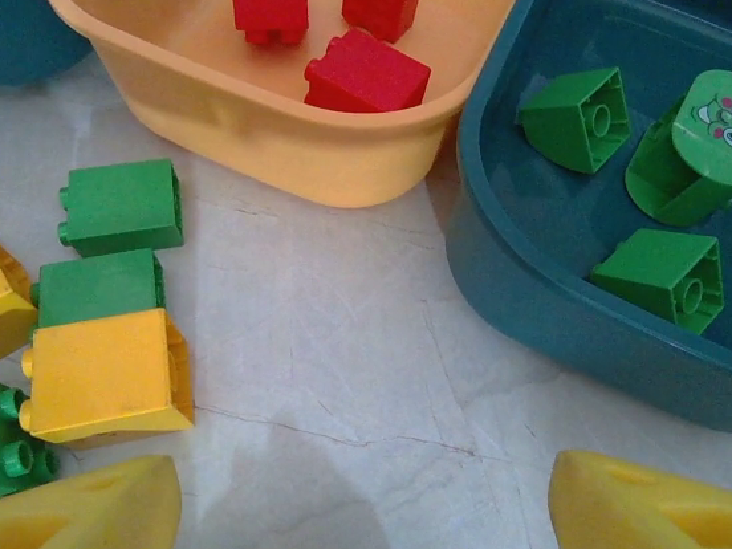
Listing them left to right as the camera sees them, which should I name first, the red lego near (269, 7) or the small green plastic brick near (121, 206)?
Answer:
the small green plastic brick
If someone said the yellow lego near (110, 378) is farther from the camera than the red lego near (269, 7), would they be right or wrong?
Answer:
wrong
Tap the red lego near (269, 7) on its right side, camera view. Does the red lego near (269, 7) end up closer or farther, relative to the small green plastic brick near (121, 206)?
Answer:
closer
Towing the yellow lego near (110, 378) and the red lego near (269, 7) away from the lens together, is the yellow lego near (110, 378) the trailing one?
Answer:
yes
